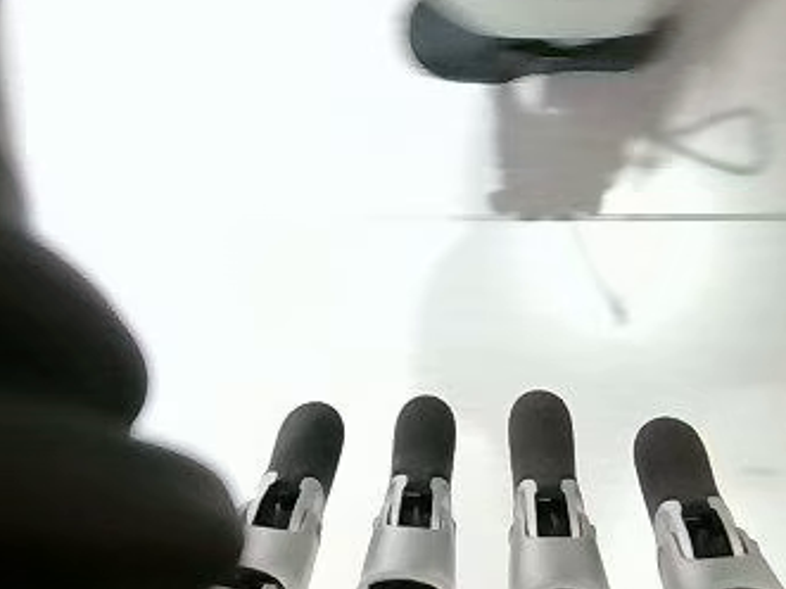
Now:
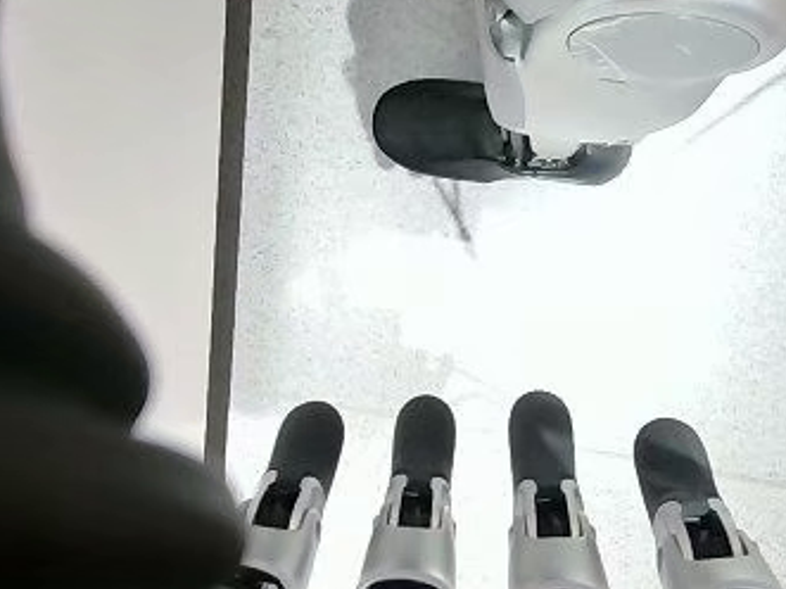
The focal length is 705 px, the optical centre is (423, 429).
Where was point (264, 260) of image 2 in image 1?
[43, 76]
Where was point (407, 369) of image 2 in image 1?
[187, 157]
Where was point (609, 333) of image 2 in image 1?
[362, 75]
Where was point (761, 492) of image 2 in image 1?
[548, 216]
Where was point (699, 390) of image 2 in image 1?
[462, 117]
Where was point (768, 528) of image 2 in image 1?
[564, 255]
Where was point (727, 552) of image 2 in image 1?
on the gripper
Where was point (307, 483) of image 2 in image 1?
on the gripper
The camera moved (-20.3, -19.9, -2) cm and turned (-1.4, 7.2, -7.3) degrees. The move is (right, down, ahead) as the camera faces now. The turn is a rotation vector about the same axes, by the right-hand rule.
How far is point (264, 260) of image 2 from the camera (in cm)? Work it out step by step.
Match in image 1: (43, 76)
Lens distortion: small
With the camera's turn undone = (43, 76) rotated by (1.4, -7.2, 7.3) degrees = (-31, -30)
Parallax in x = -31 - 264 = -295 px
Pixels from centre = -31 - 423 = -454 px
Depth = (focal length × move right - pixels from centre × move ahead) / parallax = (705 × (-20.3) - (-454) × (-2)) / (-295) = (-14311.5 - 908) / (-295) = -15219.5 / (-295) = 51.6 cm
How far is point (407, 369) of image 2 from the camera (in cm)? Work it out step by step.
Match in image 1: (187, 157)
Lens distortion: small
With the camera's turn undone = (187, 157) rotated by (1.4, -7.2, 7.3) degrees = (122, 88)
Parallax in x = 122 - 407 = -285 px
Pixels from centre = 122 - 423 = -301 px
Depth = (focal length × move right - pixels from centre × move ahead) / parallax = (705 × (-20.3) - (-301) × (-2)) / (-285) = (-14311.5 - 602) / (-285) = -14913.5 / (-285) = 52.3 cm
